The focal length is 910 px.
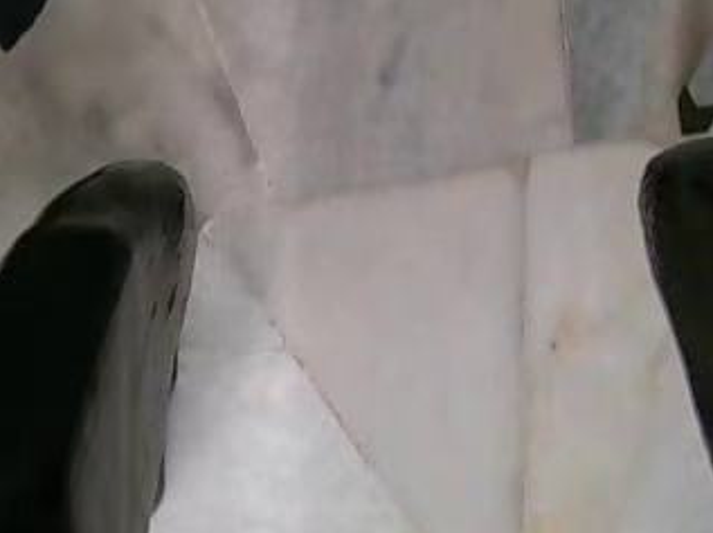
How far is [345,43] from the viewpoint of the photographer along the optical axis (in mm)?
632

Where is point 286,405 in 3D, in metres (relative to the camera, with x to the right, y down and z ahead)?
(-0.049, 0.094, 0.635)

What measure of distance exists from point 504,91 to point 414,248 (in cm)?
12.9

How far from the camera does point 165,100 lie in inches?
24.36

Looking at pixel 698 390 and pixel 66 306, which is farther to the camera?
pixel 698 390

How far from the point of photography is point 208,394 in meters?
0.629

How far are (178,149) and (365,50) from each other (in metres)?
0.149

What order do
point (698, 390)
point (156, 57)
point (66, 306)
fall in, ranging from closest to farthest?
1. point (66, 306)
2. point (698, 390)
3. point (156, 57)

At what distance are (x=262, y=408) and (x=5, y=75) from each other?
0.954 ft

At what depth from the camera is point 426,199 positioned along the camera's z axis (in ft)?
2.111

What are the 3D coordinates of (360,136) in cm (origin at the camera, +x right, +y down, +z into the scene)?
(0.3, -9.2, 63.7)

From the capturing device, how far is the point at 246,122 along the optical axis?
627mm

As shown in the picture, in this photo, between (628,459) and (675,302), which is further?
(628,459)

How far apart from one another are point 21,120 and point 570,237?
1.291ft

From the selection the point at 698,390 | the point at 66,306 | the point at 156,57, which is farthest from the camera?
the point at 156,57

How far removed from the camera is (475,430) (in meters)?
0.652

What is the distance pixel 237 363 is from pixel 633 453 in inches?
11.15

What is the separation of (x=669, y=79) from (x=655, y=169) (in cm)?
60.4

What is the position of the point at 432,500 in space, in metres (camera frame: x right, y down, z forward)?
(0.051, 0.158, 0.649)

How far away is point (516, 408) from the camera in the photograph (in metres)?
0.655

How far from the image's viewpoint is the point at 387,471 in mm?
645

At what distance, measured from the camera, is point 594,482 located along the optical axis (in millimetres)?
664
